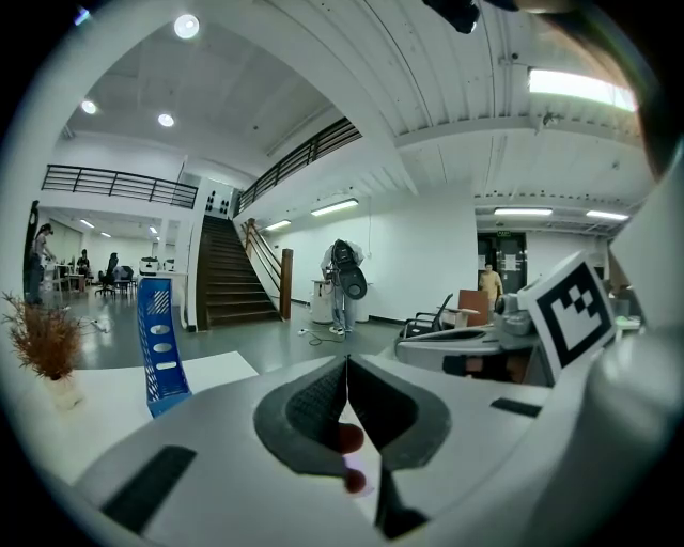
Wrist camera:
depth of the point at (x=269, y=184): 375 cm
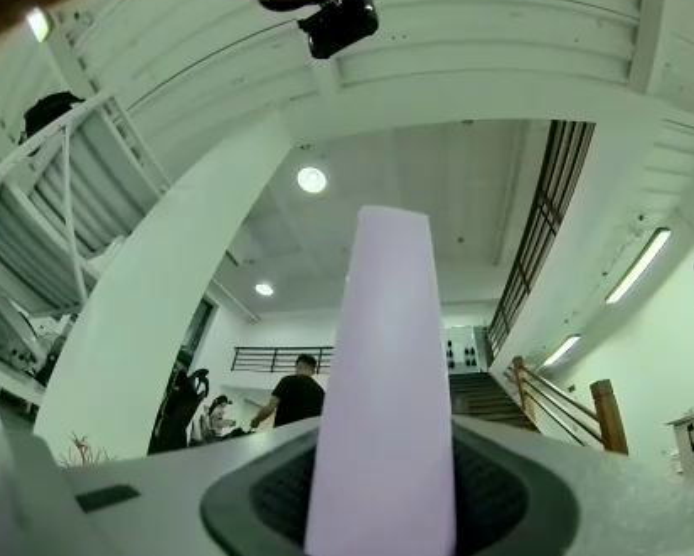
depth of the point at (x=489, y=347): 562 cm
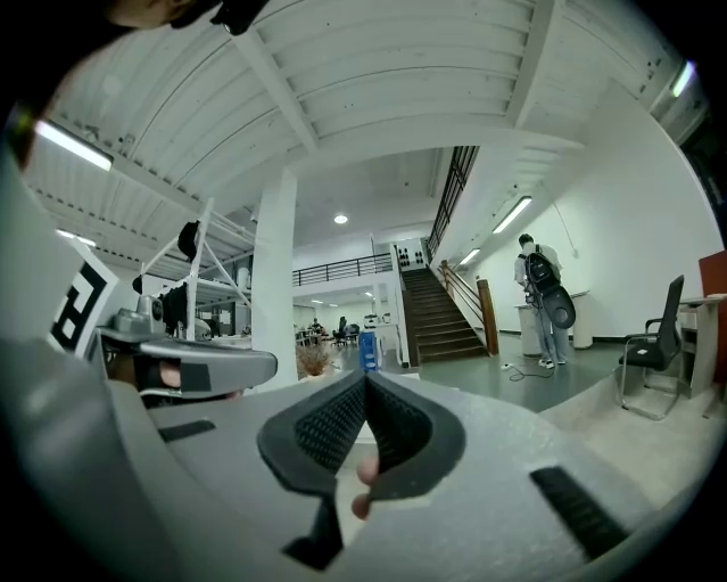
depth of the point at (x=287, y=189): 140 cm
